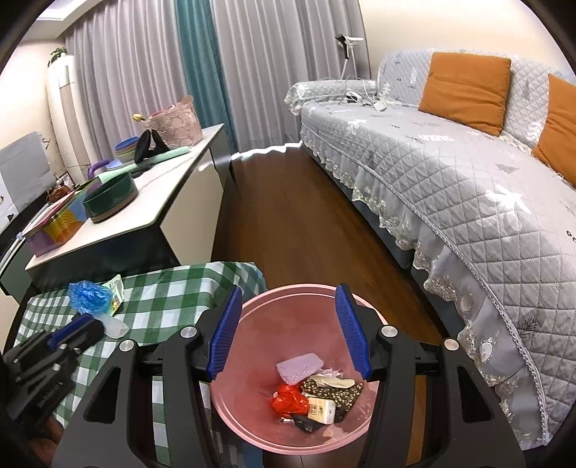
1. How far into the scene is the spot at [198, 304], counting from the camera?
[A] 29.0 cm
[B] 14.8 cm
A
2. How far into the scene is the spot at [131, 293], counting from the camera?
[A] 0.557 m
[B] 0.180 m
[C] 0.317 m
C
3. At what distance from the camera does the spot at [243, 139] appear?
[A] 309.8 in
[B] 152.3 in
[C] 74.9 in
C
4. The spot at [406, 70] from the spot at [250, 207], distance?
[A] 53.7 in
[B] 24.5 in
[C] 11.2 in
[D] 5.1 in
A
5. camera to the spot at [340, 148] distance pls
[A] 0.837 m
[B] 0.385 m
A
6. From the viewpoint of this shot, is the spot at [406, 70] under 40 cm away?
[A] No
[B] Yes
A
